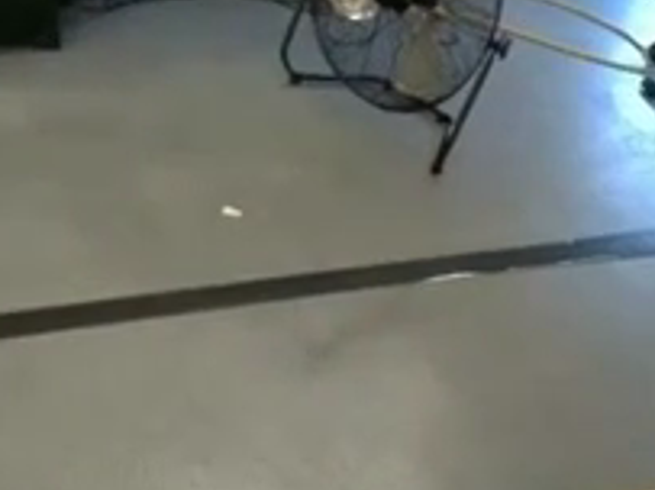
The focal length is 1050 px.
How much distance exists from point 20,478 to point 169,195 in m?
0.84

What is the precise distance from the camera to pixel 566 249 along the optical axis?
7.699 ft

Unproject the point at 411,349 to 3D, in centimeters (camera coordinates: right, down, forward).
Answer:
(16.5, 20.5, 200.3)

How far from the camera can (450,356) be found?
78.60 inches

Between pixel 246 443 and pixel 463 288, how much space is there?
647 millimetres

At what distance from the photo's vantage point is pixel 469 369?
77.73 inches

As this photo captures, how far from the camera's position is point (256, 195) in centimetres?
236.8

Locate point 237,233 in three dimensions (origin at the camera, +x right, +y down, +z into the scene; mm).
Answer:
(-183, -17, 2243)

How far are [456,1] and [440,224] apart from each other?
53.0 centimetres

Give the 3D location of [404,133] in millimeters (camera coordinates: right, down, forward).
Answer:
(202, -273, 2679)

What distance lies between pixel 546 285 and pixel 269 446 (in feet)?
2.57

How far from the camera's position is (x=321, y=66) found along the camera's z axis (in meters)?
2.88

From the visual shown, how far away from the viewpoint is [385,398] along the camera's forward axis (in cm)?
188.1

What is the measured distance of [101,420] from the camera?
1.76 metres

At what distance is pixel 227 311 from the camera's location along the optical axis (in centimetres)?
203.3

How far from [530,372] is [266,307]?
528mm

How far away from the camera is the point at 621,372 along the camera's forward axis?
201.5 centimetres

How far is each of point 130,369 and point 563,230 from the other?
1074mm
